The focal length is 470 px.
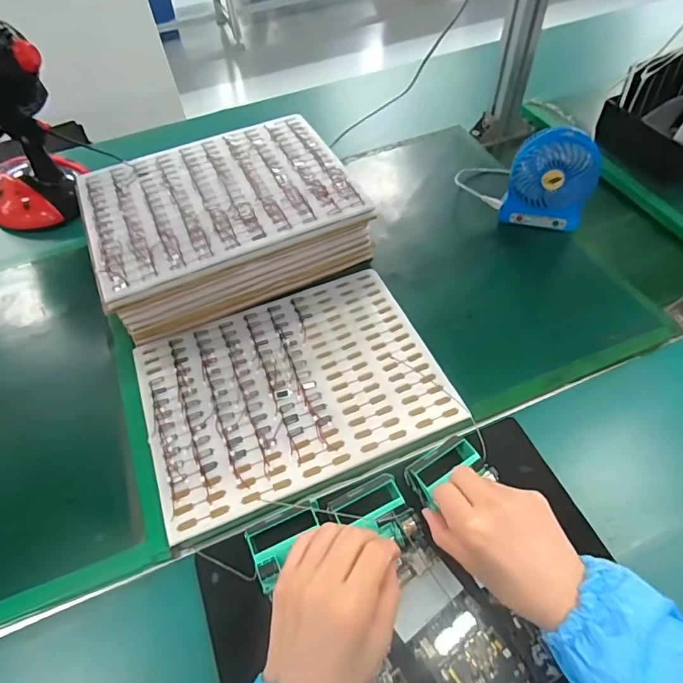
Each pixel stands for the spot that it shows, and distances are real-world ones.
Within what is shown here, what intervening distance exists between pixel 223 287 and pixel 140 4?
3.325 feet

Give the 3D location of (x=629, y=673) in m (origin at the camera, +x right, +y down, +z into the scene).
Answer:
(0.172, 0.198, 0.279)

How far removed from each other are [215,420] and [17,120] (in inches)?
19.33

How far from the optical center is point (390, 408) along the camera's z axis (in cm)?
49.6

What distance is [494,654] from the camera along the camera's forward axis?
14.82 inches

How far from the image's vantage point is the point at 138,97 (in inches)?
48.46

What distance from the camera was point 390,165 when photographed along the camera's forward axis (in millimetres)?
760

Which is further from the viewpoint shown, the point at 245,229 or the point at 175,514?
the point at 245,229

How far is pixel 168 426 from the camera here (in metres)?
0.494

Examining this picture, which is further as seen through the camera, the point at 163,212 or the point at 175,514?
the point at 163,212

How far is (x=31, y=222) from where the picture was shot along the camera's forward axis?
715 mm

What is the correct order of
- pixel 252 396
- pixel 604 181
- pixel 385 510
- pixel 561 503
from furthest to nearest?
pixel 604 181, pixel 252 396, pixel 561 503, pixel 385 510

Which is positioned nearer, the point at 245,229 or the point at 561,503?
the point at 561,503

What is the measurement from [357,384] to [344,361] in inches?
1.37

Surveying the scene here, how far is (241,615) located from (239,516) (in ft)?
0.268

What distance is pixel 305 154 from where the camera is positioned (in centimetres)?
60.8

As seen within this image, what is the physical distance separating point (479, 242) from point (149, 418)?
485 mm

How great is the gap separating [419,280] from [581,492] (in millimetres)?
377

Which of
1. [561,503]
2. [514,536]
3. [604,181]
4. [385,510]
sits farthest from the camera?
[604,181]

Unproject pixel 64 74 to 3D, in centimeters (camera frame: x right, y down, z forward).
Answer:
(-65.6, -63.3, 110.0)

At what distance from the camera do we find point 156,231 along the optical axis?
52.9 centimetres

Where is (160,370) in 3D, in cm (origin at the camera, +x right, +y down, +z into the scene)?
(-20.9, 3.3, 53.6)

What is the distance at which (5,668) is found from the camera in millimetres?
389
